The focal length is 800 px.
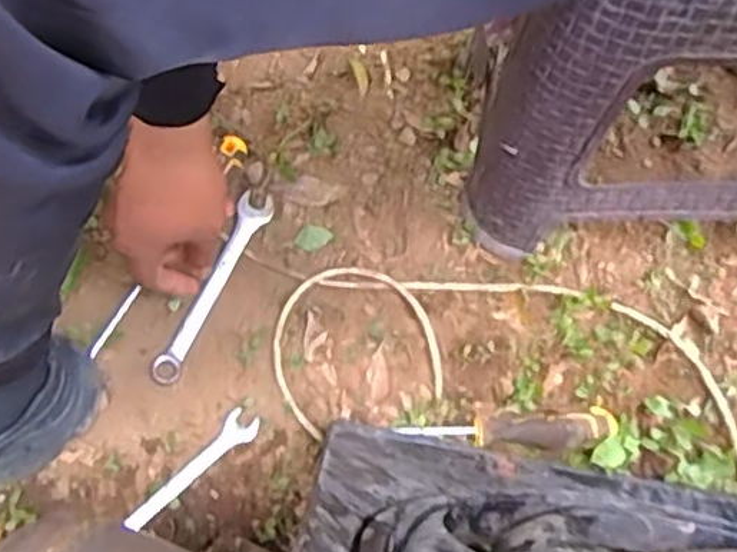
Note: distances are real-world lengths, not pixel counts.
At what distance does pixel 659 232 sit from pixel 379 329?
23.9 centimetres

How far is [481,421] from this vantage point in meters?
0.602

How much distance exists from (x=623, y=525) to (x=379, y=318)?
0.739ft

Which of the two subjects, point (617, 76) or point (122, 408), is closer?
point (617, 76)

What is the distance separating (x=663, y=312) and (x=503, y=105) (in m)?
0.220

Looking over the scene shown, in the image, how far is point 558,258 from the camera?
2.179 ft

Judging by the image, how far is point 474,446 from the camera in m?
0.596

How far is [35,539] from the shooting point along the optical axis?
1.139 feet

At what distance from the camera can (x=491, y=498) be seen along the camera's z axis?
0.537 metres

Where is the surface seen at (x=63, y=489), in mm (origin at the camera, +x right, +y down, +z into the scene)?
(-226, 159, 580)

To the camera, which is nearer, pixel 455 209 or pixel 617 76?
pixel 617 76

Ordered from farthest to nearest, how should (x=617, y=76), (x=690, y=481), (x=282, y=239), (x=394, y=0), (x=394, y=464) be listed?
(x=282, y=239), (x=690, y=481), (x=394, y=464), (x=617, y=76), (x=394, y=0)

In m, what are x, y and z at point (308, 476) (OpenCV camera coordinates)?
(-0.045, 0.148, 0.597)

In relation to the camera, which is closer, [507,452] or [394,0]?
[394,0]

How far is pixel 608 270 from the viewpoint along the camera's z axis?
0.663 meters

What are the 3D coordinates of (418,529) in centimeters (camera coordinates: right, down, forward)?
(2.6, 13.9, 45.0)

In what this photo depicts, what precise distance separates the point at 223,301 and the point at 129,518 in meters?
0.181

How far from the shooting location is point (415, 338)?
0.642m

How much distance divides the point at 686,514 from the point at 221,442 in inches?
12.82

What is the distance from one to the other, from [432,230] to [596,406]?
184 mm

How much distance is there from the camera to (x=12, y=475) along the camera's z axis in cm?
56.4

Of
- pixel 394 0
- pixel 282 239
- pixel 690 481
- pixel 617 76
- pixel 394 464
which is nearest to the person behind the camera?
pixel 394 0

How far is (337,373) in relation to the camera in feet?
2.070
